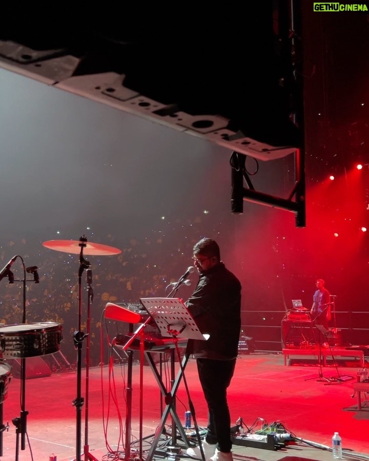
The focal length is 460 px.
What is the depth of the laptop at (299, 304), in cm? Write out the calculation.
Edges: (293, 308), (306, 308)
True size across the view: about 32.9 cm
Size in pixels = 306 - 293 = 13 px
Distance = focal length * true size / size in pixels = 460 * 32.9 / 13 = 1164.2 cm
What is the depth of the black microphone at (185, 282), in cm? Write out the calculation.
Edges: (169, 283), (191, 283)
True size across the view: about 17.6 cm
Size in pixels = 191 - 169 = 22 px
Distance = focal length * true size / size in pixels = 460 * 17.6 / 22 = 368.0 cm
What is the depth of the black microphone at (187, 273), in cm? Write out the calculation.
Edges: (193, 266), (179, 283)
True size across the view: about 18.2 cm
Size in pixels = sqrt((193 - 179)^2 + (283 - 266)^2) = 22 px
Distance = focal length * true size / size in pixels = 460 * 18.2 / 22 = 380.5 cm
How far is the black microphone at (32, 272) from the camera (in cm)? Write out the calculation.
Edges: (33, 266), (36, 283)
True size across the view: about 15.5 cm
Size in pixels = sqrt((36 - 33)^2 + (283 - 266)^2) = 17 px
Distance = focal length * true size / size in pixels = 460 * 15.5 / 17 = 419.4 cm
